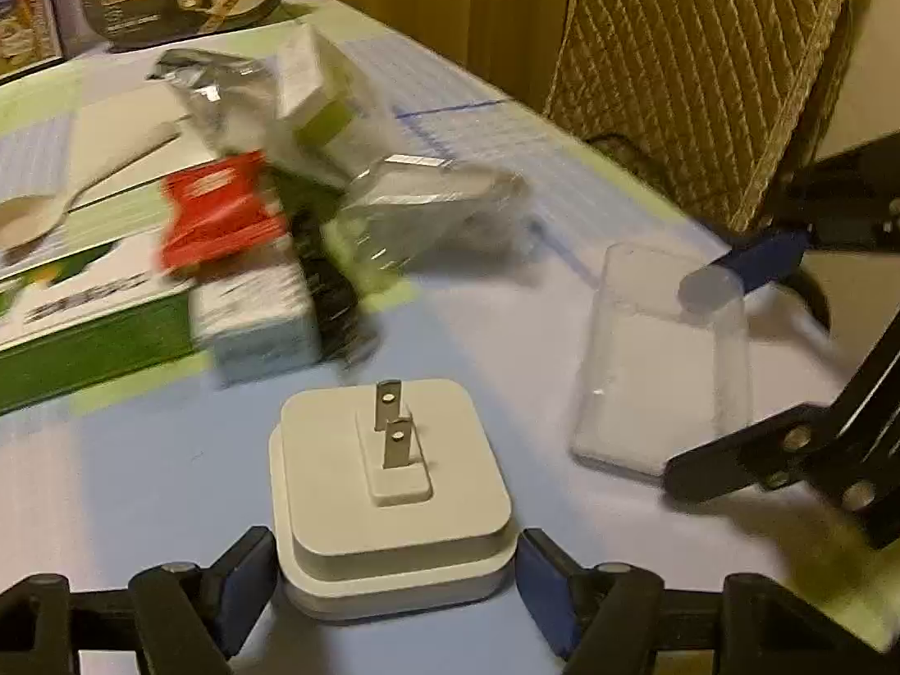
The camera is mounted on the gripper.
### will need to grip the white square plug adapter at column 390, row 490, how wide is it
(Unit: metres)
around 0.056 m

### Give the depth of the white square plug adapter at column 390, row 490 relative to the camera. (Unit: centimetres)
around 14.0 cm

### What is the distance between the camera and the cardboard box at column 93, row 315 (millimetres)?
around 203 mm

